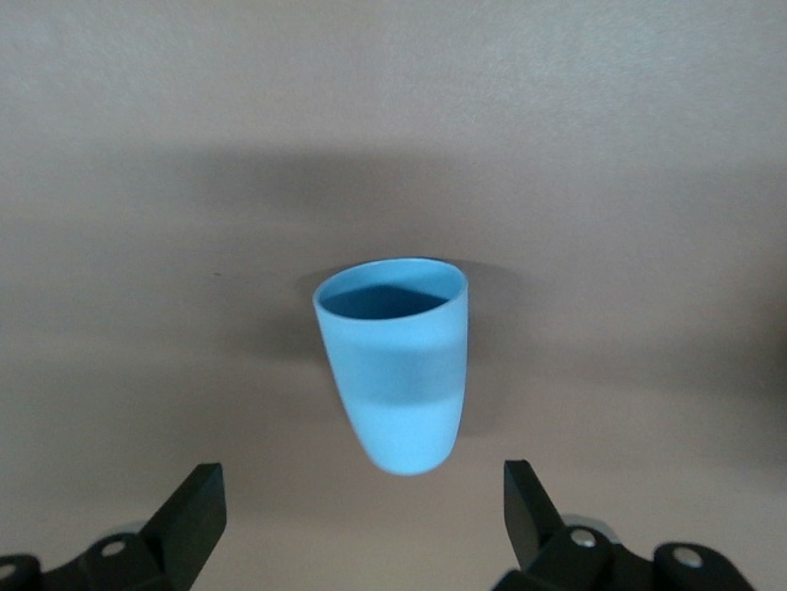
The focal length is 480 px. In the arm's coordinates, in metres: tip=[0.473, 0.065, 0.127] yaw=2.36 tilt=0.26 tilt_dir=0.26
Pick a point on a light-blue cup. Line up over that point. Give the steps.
Light-blue cup: at (386, 394)
Spot straight below the gripper: (393, 368)
Offset right in the image ≈ -0.004 m
Offset up in the image ≈ -0.016 m
Image right, in the arm's axes = (cos(yaw), sin(yaw)) = (cos(2.36), sin(2.36)) = (-0.710, 0.704)
Image up, in the arm's axes = (-sin(yaw), cos(yaw)) = (-0.704, -0.710)
Move = offset right · image right + offset up · image up = -0.004 · (-0.710, 0.704) + (-0.016) · (-0.704, -0.710) = (0.014, 0.009) m
Goal = tip + move = (0.473, 0.065) + (0.014, 0.009) = (0.487, 0.074) m
Distance to move = √(0.014² + 0.009²) = 0.017 m
Already lined up (within 0.02 m)? 0.017 < 0.02, so yes
